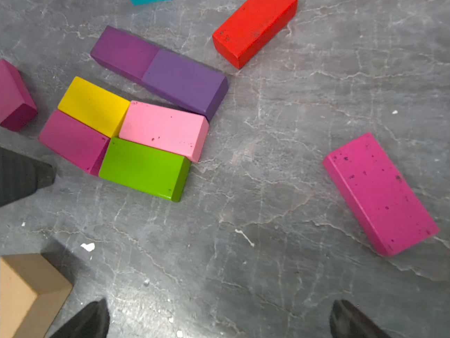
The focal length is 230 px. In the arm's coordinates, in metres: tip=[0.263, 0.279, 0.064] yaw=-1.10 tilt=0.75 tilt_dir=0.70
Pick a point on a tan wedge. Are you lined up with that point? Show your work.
Tan wedge: pixel (25, 300)
Spot straight below the gripper: (238, 289)
Offset right in the image ~ -0.127 m
Offset up in the image ~ -0.006 m
Image right, in the arm's axes = (cos(yaw), sin(yaw)) = (cos(-1.10), sin(-1.10)) = (0.454, -0.891)
Image up, in the arm's axes = (-sin(yaw), cos(yaw)) = (0.891, 0.454)
Move = offset right * image right + offset up * image up = -0.127 * (0.454, -0.891) + (-0.006) * (0.891, 0.454) = (-0.063, 0.110) m
Target = tip + move = (0.263, 0.279) + (-0.063, 0.110) = (0.200, 0.389) m
Length of the move = sqrt((-0.063)**2 + 0.110**2) = 0.127 m
Lined up (within 0.02 m)? 0.127 >= 0.02, so no
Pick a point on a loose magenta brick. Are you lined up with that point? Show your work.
Loose magenta brick: pixel (378, 192)
Spot straight below the gripper: (238, 289)
Offset right in the image ~ 0.081 m
Offset up in the image ~ 0.052 m
Image right, in the arm's axes = (cos(yaw), sin(yaw)) = (cos(-1.10), sin(-1.10)) = (0.454, -0.891)
Image up, in the arm's axes = (-sin(yaw), cos(yaw)) = (0.891, 0.454)
Move = offset right * image right + offset up * image up = 0.081 * (0.454, -0.891) + 0.052 * (0.891, 0.454) = (0.083, -0.049) m
Target = tip + move = (0.263, 0.279) + (0.083, -0.049) = (0.346, 0.230) m
Length of the move = sqrt(0.083**2 + (-0.049)**2) = 0.096 m
Lined up (within 0.02 m)? 0.096 >= 0.02, so no
